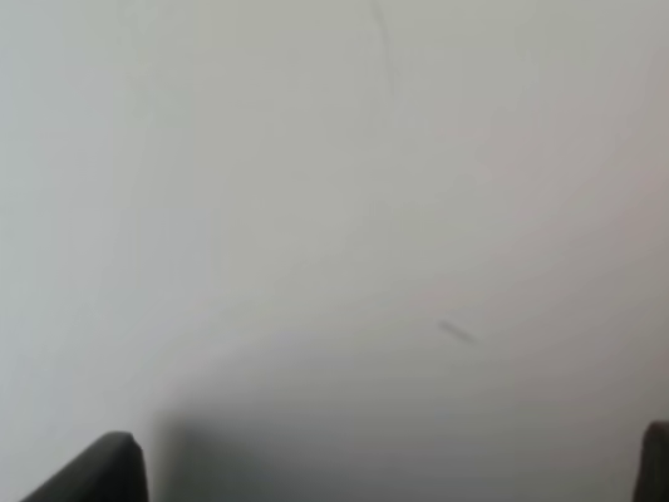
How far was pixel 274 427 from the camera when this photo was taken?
13.3 cm

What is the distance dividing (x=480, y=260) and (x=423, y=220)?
12 millimetres

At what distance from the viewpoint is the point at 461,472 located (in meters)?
0.135

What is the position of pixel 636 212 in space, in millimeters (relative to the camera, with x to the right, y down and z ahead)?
(53, -7, 131)

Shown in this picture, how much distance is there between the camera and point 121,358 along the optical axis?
130mm

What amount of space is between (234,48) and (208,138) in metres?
0.015

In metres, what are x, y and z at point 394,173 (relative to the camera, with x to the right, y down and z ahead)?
(0.010, -0.013, 0.129)

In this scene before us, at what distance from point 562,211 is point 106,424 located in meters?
0.086

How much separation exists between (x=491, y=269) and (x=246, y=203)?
0.043 metres

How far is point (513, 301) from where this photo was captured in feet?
0.434

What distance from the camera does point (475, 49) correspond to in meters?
0.127

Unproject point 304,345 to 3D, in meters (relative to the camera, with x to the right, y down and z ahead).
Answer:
(-0.005, 0.016, 0.131)

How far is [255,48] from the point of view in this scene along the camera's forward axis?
0.125 meters

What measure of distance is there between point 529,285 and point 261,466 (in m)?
0.056

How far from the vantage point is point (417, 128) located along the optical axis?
5.04 inches

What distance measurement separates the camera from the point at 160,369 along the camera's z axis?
0.427 ft

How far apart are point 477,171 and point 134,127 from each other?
0.187 ft

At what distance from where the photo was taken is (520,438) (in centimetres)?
13.5
